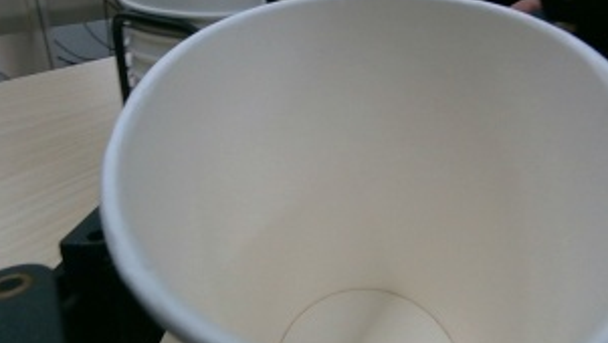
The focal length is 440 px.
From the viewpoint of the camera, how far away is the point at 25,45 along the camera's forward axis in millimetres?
1683

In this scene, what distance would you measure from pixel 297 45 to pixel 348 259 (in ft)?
0.25

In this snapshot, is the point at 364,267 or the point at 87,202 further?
the point at 87,202

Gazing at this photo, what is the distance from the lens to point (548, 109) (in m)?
0.08

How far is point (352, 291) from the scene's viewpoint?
6.17 inches

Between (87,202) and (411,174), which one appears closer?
(411,174)

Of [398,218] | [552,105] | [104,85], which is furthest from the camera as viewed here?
[104,85]

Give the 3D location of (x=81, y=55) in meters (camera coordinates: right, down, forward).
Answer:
(-0.928, -0.488, 1.848)

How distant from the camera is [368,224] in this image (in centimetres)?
13.5

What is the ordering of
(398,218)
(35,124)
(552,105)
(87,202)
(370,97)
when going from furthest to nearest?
(35,124)
(87,202)
(398,218)
(370,97)
(552,105)

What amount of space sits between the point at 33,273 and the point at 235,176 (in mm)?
42

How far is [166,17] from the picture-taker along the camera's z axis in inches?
9.60

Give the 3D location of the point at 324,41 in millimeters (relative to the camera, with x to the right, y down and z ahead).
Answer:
(5, -30, 99)

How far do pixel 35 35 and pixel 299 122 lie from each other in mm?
1851

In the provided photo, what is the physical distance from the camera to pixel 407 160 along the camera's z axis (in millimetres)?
114

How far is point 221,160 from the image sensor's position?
9.4 centimetres

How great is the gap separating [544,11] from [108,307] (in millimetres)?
191

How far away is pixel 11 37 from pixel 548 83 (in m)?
2.10

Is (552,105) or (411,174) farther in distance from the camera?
(411,174)

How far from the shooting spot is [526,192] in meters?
0.09

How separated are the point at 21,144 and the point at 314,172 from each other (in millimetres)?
344

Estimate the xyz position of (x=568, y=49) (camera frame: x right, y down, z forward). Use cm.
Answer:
(4.7, -2.2, 7.4)

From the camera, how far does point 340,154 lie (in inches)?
4.62
